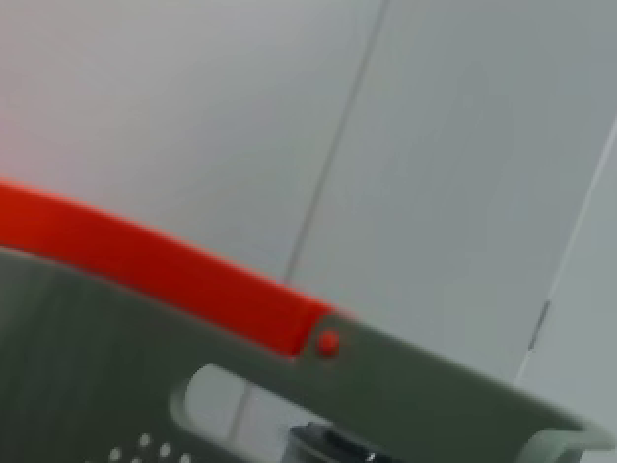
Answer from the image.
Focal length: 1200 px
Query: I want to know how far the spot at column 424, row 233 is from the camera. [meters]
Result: roughly 0.759 m
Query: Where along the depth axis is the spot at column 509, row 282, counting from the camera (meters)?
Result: roughly 0.895 m
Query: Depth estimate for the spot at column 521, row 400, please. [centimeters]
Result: roughly 37.4 cm
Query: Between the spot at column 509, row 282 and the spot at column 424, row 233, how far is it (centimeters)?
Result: roughly 16.1 cm
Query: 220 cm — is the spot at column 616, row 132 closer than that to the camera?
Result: yes
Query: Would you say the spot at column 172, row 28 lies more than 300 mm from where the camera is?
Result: yes
